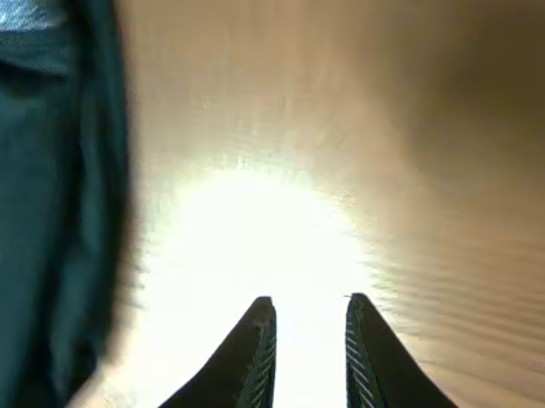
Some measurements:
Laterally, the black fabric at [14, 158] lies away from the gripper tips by 5.4 in to the left.
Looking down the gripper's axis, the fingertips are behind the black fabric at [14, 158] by 4.1 in.
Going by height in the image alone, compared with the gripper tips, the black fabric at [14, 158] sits higher.
